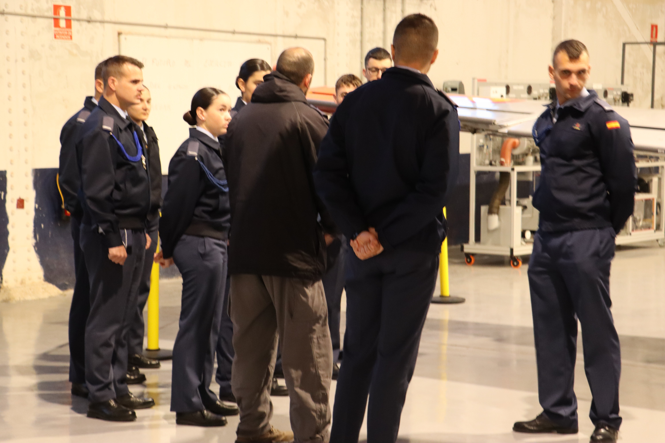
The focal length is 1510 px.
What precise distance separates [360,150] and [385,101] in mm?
223

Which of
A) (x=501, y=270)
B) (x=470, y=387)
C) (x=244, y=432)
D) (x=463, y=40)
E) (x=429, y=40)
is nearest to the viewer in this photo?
(x=429, y=40)

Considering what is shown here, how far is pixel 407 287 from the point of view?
19.0 ft

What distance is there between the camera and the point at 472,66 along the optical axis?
2242cm

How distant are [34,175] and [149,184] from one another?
6.56 m

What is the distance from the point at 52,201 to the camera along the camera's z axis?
1494 centimetres

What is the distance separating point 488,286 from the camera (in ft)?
53.5

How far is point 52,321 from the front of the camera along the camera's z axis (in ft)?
42.3

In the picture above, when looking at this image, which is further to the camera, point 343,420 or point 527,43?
point 527,43

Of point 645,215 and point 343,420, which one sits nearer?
point 343,420

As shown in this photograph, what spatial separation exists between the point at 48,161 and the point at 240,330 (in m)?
8.33

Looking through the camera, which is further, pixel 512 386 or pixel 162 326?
pixel 162 326

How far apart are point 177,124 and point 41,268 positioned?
264cm

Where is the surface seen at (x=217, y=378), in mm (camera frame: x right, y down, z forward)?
(-674, 918, 8827)

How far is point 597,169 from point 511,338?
14.8 feet

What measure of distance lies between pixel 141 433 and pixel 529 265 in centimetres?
216

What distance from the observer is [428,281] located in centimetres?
583

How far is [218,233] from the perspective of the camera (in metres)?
7.91

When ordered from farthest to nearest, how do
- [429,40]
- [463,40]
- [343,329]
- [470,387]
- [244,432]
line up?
[463,40] → [343,329] → [470,387] → [244,432] → [429,40]

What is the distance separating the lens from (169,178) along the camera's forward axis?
781cm

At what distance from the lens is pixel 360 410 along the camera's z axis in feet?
19.7

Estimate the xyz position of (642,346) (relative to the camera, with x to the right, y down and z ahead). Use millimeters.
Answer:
(2351, 948, 11444)

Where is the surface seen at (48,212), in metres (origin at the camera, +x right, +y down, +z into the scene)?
(-2.79, -0.09, 14.87)
